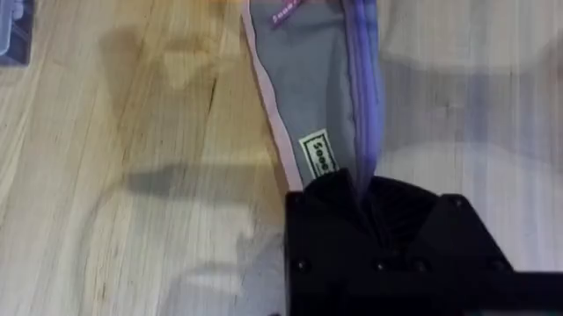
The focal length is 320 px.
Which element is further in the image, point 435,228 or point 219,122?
point 219,122

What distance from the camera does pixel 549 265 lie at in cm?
28.2

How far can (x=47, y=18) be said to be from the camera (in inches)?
10.55

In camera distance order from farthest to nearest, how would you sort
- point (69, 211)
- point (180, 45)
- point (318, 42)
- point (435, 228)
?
1. point (180, 45)
2. point (69, 211)
3. point (318, 42)
4. point (435, 228)

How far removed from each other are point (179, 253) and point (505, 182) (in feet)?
0.95

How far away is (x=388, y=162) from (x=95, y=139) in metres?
0.24

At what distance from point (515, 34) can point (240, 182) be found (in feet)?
1.00

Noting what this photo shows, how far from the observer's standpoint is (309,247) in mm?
115

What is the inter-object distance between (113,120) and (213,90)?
84 millimetres

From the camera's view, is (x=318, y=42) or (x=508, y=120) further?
(x=508, y=120)

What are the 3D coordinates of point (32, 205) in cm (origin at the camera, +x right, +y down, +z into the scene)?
(-18.8, 3.4, 24.5)

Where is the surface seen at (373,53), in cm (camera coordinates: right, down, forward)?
(5.2, -6.0, 17.8)

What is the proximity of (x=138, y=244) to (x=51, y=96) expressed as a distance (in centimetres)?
13.9

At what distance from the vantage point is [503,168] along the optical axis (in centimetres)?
29.2

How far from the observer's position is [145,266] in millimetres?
246

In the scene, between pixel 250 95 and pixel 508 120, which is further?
pixel 508 120

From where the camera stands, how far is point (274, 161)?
0.27 metres

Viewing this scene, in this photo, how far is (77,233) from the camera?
24.5cm

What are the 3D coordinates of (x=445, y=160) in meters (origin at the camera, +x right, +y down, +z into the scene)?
(0.149, -0.001, 0.287)

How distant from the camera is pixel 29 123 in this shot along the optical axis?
0.832ft

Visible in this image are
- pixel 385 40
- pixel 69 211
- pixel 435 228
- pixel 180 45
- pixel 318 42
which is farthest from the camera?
pixel 385 40

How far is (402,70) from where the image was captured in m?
0.30

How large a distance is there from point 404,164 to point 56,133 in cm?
28.9
